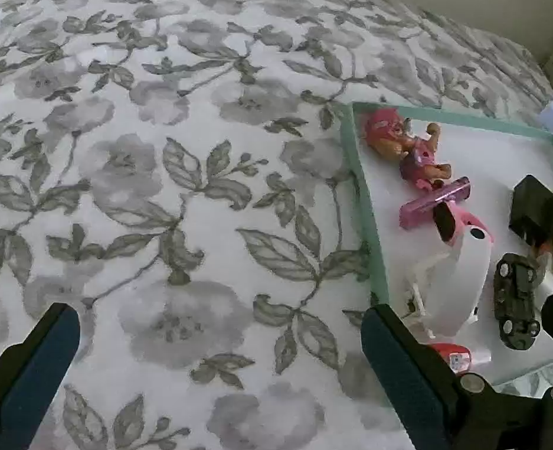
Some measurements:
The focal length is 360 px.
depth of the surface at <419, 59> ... 366 mm
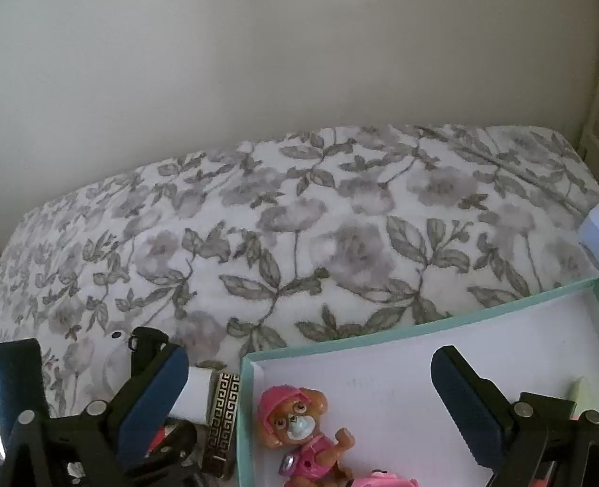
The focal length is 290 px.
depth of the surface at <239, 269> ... 259 mm
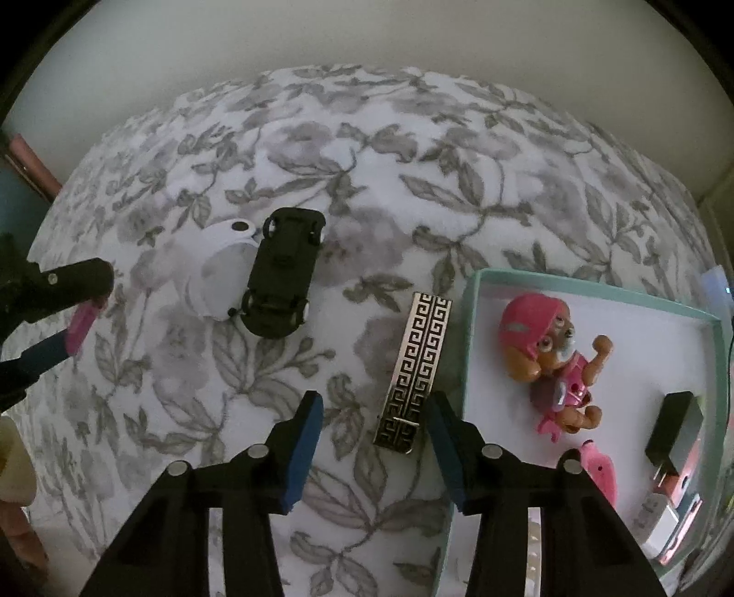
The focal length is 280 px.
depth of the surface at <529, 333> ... 111 mm
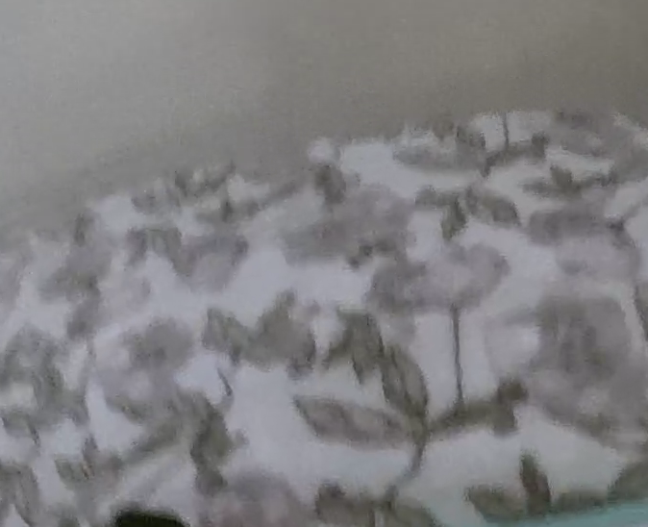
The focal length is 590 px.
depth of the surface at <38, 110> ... 461 mm
